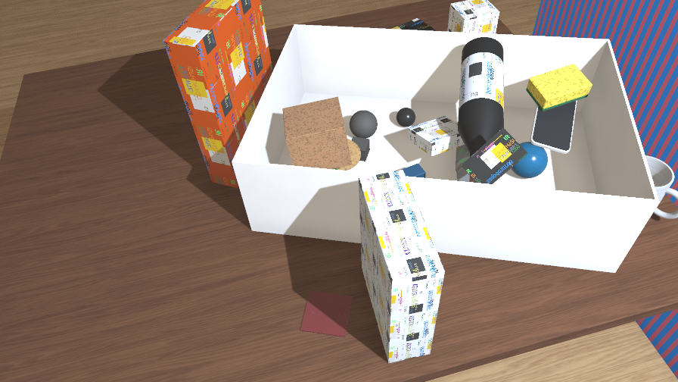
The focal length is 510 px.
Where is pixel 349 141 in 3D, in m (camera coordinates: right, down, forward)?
(0.020, -0.096, 0.988)

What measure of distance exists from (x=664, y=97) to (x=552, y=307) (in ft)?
2.254

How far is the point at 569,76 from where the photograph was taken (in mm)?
933

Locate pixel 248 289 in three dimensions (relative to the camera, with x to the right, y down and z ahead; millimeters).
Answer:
(-145, 158, 821)

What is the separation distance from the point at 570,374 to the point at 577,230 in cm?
77.5

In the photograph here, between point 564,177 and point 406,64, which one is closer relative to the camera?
point 564,177

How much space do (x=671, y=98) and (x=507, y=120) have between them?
40.6cm

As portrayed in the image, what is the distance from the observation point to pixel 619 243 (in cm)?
75.3

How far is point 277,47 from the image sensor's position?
1.294 metres

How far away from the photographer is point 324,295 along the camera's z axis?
80.4cm

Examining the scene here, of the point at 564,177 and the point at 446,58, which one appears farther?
the point at 446,58

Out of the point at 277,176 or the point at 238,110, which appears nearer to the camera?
the point at 277,176

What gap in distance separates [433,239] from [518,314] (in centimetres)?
16.9

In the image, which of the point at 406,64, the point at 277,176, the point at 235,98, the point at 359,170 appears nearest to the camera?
the point at 277,176

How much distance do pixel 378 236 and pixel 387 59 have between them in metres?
0.552

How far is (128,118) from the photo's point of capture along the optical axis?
1.132 m

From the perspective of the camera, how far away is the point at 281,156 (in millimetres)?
1020

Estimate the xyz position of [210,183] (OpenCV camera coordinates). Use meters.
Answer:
(-0.247, -0.014, 0.984)

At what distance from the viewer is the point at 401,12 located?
1.377 meters

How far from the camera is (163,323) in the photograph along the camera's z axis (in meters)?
0.788

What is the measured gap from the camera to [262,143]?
900 millimetres

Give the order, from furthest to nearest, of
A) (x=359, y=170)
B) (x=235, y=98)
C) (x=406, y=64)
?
(x=406, y=64), (x=359, y=170), (x=235, y=98)

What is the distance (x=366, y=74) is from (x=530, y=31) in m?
1.691
